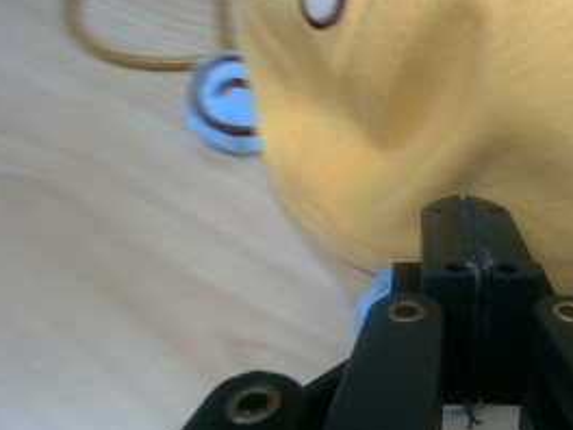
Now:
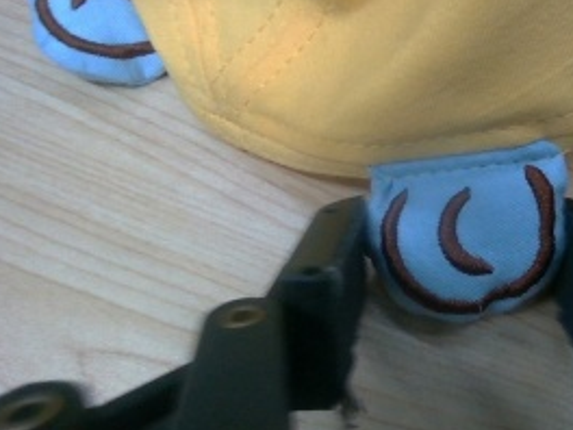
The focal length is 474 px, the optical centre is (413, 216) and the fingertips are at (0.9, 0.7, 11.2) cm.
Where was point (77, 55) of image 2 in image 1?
[208, 129]
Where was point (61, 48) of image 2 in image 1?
[199, 123]
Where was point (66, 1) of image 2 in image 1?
[211, 90]
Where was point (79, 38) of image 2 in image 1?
[212, 116]
